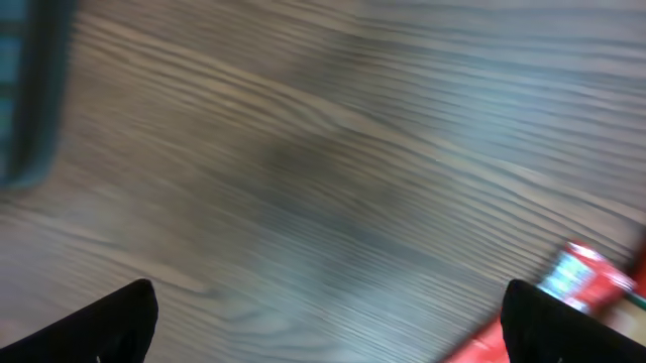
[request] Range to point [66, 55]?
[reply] 23.5cm
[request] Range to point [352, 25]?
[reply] 19.7cm
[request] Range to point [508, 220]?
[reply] 20.1cm
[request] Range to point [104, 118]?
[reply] 24.3cm
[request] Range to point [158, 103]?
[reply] 23.1cm
